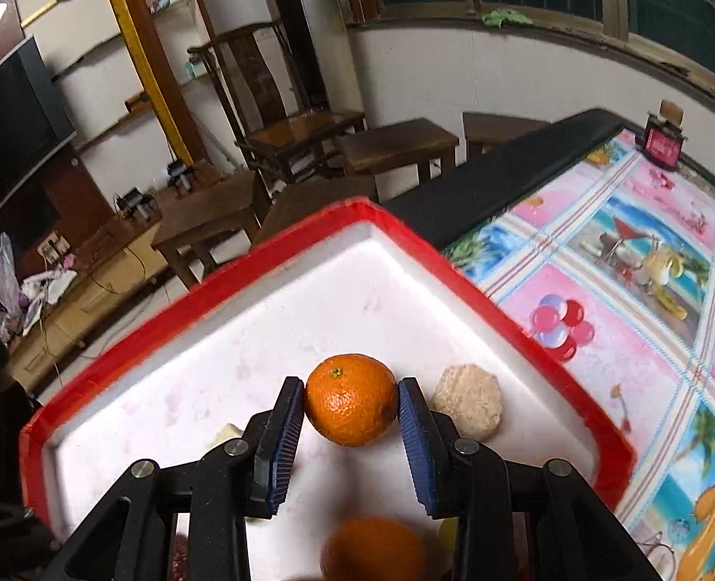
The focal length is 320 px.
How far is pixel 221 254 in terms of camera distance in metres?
1.484

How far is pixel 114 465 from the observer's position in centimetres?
12.8

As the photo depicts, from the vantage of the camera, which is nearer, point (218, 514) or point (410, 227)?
point (218, 514)

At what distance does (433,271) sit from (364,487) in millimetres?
107

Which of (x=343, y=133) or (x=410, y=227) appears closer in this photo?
(x=410, y=227)

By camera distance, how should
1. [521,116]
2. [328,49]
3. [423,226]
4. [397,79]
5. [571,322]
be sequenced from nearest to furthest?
[571,322] → [423,226] → [521,116] → [328,49] → [397,79]

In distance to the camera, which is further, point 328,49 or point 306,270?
point 328,49

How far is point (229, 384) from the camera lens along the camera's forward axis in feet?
0.512

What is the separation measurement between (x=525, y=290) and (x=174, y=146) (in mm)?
1858

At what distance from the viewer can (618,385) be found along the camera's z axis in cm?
12.5

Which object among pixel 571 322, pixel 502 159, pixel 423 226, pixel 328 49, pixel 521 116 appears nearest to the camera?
pixel 571 322

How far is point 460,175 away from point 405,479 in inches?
9.62

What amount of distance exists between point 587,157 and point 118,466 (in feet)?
1.617

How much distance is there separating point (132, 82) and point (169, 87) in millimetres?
233

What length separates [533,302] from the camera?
0.559 feet

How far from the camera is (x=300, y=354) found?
0.532ft

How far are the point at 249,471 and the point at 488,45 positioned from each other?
4.811 ft

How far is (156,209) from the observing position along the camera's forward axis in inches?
51.92

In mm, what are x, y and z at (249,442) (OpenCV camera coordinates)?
(-30, 43, 80)

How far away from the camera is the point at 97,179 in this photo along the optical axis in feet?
4.186

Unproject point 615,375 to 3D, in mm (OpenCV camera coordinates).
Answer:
(142, 44, 129)

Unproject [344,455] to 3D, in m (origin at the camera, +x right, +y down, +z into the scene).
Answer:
(-0.005, 0.071, 0.126)

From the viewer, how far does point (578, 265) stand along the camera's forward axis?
18.1cm
